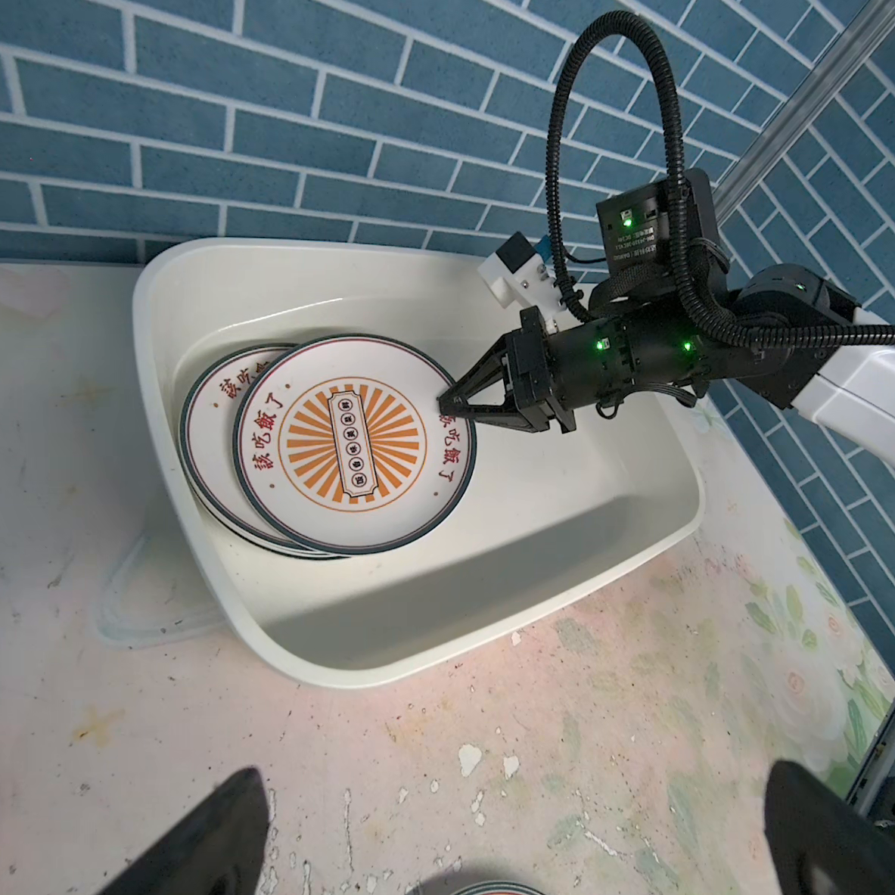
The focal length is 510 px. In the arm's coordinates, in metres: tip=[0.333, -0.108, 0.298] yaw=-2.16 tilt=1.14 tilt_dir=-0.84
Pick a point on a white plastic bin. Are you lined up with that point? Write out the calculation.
White plastic bin: at (145, 351)
Spot straight below the gripper: (275, 853)
Offset right in the picture ~ -0.144 m
Offset up in the picture ~ 0.230 m
Picture right, in the arm's axes = (cos(yaw), sin(yaw)) = (cos(-2.16), sin(-2.16)) = (-0.556, -0.831)
Picture up, in the arm's axes = (-sin(yaw), cos(yaw)) = (0.831, -0.556)
Move = offset right * picture right + offset up * picture up = -0.144 * (-0.556, -0.831) + 0.230 * (0.831, -0.556) = (0.271, -0.008) m
New position = tip + move = (0.333, -0.108) + (0.271, -0.008) = (0.604, -0.116) m
Distance to move = sqrt(0.271**2 + (-0.008)**2) = 0.271 m
Lined up (within 0.02 m)? 0.271 >= 0.02, so no
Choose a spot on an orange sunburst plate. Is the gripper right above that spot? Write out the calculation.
Orange sunburst plate: at (357, 445)
Spot straight below the gripper: (275, 853)
Offset right in the picture ~ -0.009 m, after correcting for the viewing angle (in raw pixels, the point is right of the landing spot)
Offset up in the picture ~ 0.247 m
Picture right, in the arm's axes = (cos(yaw), sin(yaw)) = (cos(-2.16), sin(-2.16)) = (-0.556, -0.831)
Picture up, in the arm's axes = (-sin(yaw), cos(yaw)) = (0.831, -0.556)
Move = offset right * picture right + offset up * picture up = -0.009 * (-0.556, -0.831) + 0.247 * (0.831, -0.556) = (0.210, -0.130) m
New position = tip + move = (0.333, -0.108) + (0.210, -0.130) = (0.543, -0.238) m
Distance to move = sqrt(0.210**2 + (-0.130)**2) = 0.247 m
Lined up (within 0.02 m)? 0.247 >= 0.02, so no
